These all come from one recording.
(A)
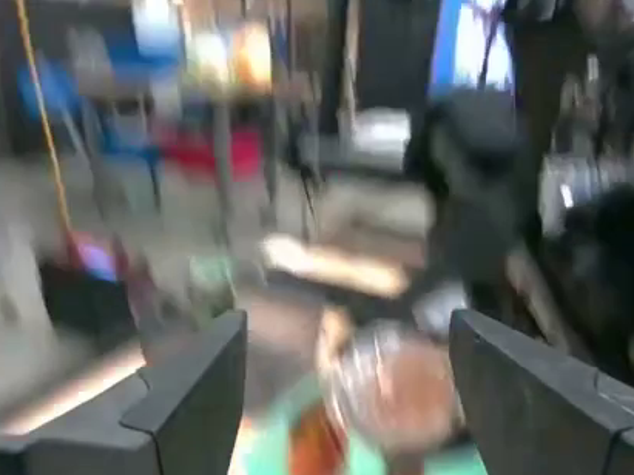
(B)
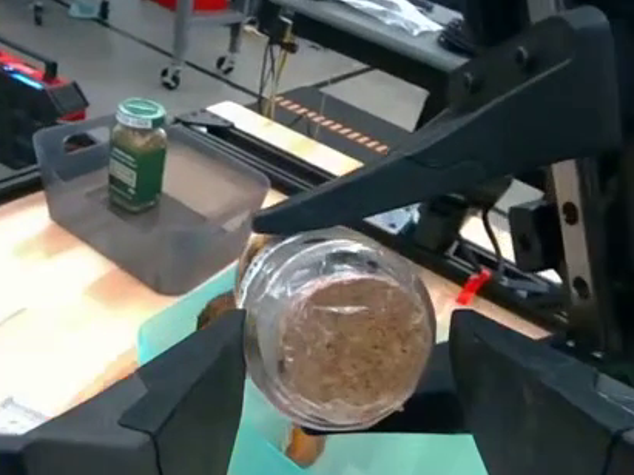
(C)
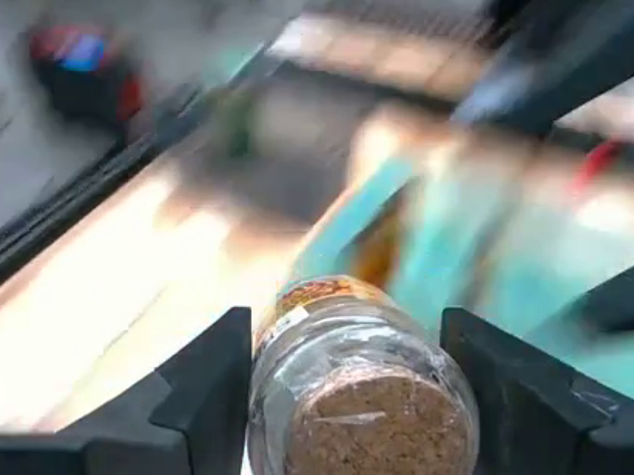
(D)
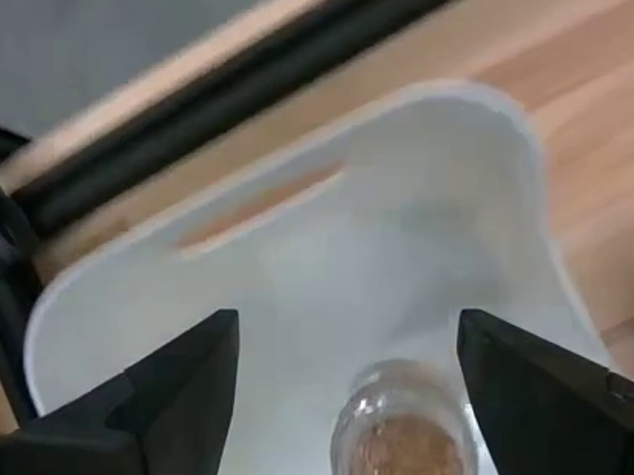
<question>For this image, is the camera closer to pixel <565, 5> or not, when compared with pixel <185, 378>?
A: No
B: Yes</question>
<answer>A</answer>
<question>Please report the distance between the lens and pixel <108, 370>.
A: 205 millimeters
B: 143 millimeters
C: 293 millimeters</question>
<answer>B</answer>
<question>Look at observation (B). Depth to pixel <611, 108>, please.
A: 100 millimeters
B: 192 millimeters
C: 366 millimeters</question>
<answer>A</answer>
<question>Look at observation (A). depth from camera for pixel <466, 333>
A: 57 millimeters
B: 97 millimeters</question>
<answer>B</answer>
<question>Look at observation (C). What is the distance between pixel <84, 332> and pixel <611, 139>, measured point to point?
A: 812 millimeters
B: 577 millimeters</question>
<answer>B</answer>
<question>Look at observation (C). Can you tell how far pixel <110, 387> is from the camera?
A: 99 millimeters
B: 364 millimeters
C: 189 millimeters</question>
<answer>B</answer>
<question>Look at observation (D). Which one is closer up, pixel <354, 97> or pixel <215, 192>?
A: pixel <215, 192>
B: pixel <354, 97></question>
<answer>A</answer>
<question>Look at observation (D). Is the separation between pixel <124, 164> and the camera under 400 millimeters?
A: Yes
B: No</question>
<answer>A</answer>
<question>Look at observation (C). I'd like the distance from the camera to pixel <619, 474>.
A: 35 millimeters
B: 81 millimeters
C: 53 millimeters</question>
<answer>C</answer>
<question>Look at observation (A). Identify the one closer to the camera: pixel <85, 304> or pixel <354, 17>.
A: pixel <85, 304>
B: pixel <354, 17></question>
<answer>B</answer>
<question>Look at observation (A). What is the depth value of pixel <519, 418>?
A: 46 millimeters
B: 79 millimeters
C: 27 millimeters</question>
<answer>B</answer>
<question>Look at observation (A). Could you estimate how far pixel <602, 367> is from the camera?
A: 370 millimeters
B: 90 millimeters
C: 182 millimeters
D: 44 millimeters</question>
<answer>C</answer>
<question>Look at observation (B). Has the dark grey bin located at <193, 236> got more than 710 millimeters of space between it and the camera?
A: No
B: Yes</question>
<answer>A</answer>
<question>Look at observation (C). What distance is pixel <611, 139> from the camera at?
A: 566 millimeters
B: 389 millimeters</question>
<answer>A</answer>
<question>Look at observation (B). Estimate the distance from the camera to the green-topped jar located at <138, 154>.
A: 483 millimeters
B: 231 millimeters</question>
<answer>A</answer>
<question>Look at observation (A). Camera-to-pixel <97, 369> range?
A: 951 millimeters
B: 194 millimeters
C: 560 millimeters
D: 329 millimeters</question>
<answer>C</answer>
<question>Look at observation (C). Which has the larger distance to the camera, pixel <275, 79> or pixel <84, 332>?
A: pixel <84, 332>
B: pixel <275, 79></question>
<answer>B</answer>
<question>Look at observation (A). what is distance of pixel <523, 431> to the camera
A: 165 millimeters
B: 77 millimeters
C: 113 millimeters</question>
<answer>B</answer>
